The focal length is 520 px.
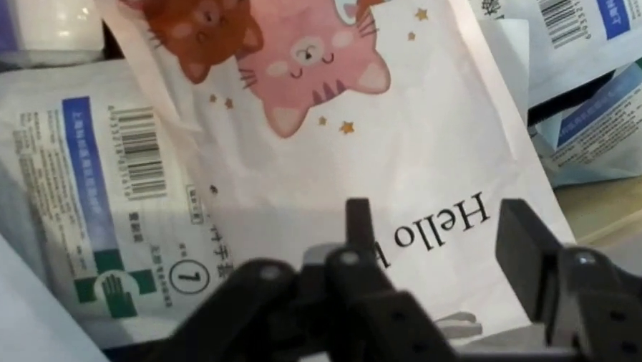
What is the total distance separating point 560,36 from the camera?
24.0 cm

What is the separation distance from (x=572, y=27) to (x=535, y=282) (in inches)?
6.07

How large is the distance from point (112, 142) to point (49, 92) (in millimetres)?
34

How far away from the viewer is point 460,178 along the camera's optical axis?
0.734 ft

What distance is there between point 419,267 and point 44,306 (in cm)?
15.6

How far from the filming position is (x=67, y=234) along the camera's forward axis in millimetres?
240

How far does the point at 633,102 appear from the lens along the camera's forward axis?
0.928 feet

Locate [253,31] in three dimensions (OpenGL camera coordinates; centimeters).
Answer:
(-2.6, 5.8, -20.5)

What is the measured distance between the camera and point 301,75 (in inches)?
8.27

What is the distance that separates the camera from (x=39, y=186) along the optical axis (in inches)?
9.16

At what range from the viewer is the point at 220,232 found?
237mm

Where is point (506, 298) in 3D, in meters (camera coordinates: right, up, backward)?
(0.082, -0.052, -0.231)

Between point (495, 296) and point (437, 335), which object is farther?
point (495, 296)

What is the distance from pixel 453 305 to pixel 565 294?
0.411 feet

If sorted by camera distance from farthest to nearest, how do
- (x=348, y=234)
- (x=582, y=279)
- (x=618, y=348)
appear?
(x=348, y=234)
(x=582, y=279)
(x=618, y=348)

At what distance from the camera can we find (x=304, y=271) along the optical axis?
0.129 m

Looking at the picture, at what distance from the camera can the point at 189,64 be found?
21.3 cm

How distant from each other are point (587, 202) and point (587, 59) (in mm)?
92

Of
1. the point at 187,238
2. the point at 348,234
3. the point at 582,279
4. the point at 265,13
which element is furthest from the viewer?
the point at 187,238

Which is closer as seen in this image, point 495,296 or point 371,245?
point 371,245

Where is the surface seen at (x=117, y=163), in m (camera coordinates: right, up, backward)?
(-0.090, 0.008, -0.234)

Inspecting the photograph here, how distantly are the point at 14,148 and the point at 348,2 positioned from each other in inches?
6.04

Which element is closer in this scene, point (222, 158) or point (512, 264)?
point (512, 264)
